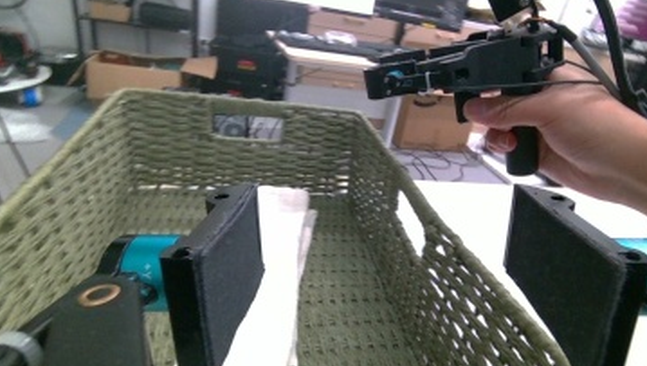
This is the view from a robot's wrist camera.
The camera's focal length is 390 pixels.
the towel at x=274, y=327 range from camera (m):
0.30
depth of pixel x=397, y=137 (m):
2.63
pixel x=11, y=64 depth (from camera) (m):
2.37
